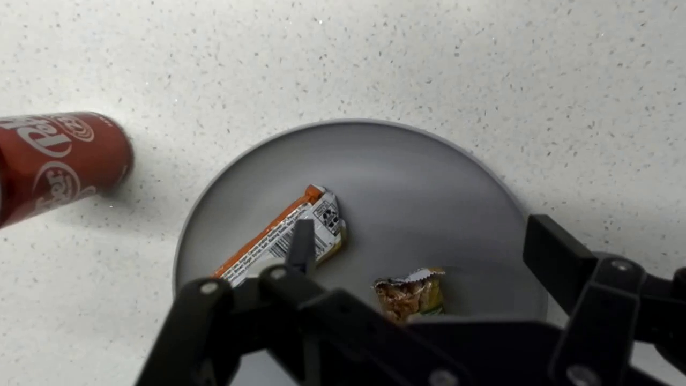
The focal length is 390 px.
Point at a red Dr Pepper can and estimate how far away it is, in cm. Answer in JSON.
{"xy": [65, 149], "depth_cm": 21.9}
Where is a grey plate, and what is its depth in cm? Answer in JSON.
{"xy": [432, 215], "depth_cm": 27.4}
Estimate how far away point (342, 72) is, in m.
0.258
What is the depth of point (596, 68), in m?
0.247
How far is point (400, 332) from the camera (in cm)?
8.1
